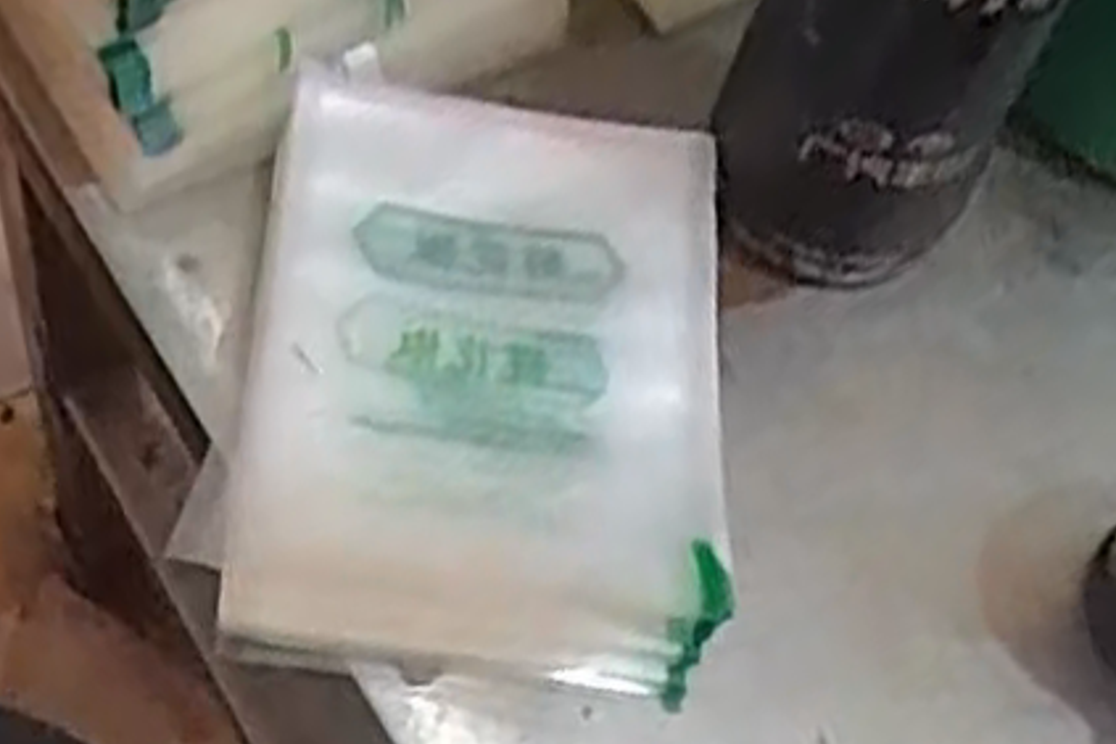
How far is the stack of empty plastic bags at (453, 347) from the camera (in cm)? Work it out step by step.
Opposite edges: (453, 97), (453, 672)
True span ≈ 14.1 cm
Span in the image = 672 − 97 = 575 px
Focal length ≈ 1860 px
Depth = focal length × true span / span in the image = 1860 × 14.1 / 575 = 45.6 cm
